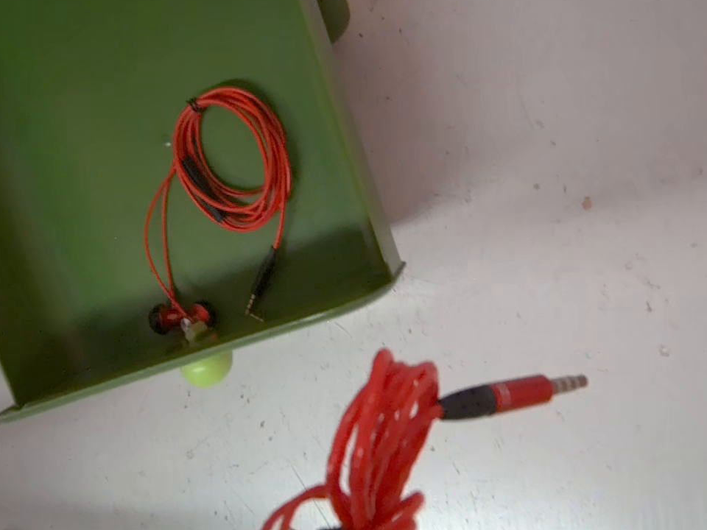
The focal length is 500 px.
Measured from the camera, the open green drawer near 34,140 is 264 mm away.
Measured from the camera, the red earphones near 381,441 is 85 mm away.
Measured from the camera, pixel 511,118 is 268 mm away.
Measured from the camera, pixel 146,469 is 329 mm away.
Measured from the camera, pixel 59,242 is 271 mm away.
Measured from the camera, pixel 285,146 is 234 mm away.
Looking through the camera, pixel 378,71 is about 293 mm away.
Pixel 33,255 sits 266 mm from the camera.
